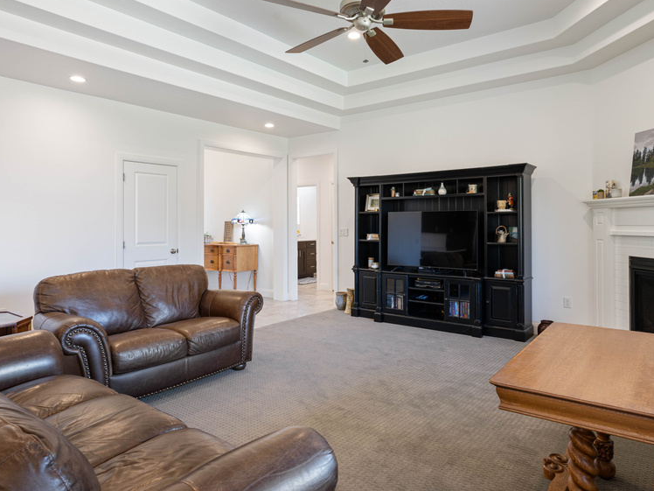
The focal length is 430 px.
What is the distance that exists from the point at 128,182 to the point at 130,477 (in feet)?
14.3

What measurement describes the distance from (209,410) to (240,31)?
11.3 feet

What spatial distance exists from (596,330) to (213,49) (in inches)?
162

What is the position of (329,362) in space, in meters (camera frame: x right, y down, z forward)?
(0.03, 1.05, 3.87)

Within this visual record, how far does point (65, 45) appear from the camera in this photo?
11.7ft

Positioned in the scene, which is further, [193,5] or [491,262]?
[491,262]

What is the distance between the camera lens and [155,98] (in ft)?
15.7

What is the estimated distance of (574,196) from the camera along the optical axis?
4.46 meters

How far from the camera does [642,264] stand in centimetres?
371

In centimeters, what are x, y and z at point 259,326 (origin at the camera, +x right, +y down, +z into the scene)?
(-81, 98, 526)

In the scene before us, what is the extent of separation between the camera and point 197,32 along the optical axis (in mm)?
3986

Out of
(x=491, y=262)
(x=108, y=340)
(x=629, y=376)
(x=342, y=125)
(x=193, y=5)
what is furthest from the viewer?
(x=342, y=125)

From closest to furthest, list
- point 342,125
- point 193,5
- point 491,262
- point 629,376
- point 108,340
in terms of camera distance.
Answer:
point 629,376 → point 108,340 → point 193,5 → point 491,262 → point 342,125

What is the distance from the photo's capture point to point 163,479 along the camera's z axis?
1.36 meters

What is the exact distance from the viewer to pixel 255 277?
7.65 metres

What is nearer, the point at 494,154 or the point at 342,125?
the point at 494,154

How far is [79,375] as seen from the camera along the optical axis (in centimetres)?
279

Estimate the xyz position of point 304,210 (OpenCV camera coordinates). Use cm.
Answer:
(-49, -81, 981)

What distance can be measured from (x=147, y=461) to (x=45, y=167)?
4.04 meters

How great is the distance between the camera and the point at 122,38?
12.0 feet

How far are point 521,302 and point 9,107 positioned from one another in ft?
17.9

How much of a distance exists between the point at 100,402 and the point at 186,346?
4.29 ft

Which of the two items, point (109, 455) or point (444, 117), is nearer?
point (109, 455)
